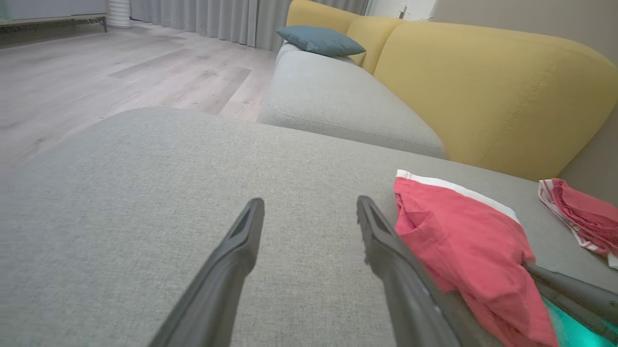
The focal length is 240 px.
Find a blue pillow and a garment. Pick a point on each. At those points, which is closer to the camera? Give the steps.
Blue pillow: at (321, 41), depth ~ 151.8 cm
Garment: at (464, 236), depth ~ 20.5 cm
Comparison: 20.5 < 151.8
Closer to the camera: garment
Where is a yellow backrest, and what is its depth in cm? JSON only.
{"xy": [483, 86], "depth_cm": 65.5}
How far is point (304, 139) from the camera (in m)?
0.413
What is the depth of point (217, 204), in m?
0.237
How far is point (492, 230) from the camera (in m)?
0.226
